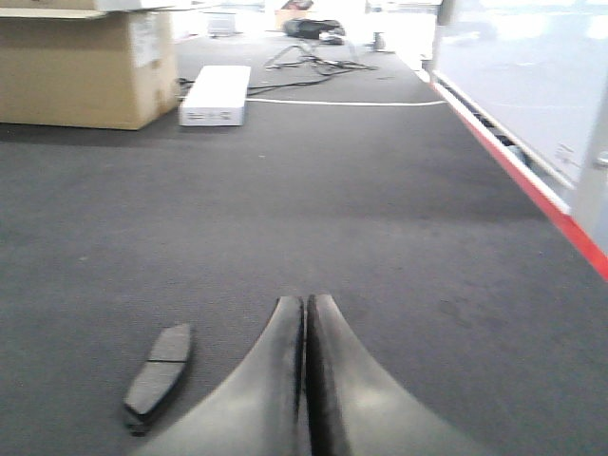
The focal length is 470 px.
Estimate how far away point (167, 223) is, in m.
0.652
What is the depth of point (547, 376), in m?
0.402
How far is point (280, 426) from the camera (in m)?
0.069
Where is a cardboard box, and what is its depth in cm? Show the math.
Position in the image: (214, 102)
Edges: (187, 95), (245, 95)
Apparent span = 245 - 187 = 58 px
Actual span ≈ 14.3 cm
Distance from the camera = focal length · actual span / apparent span = 470 · 14.3 / 58 = 115.9 cm
